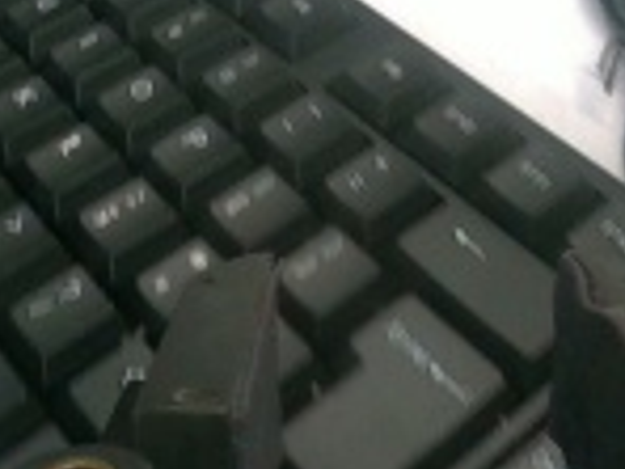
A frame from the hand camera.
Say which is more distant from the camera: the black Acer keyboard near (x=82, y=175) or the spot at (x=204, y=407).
The black Acer keyboard near (x=82, y=175).
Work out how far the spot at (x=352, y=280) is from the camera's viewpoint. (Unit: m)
0.151m.
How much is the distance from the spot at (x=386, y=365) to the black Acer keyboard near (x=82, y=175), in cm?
6.8cm.
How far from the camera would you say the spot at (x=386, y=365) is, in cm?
14.2cm.
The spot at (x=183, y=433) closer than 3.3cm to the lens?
No.
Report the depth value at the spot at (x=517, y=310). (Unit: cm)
14.6cm.
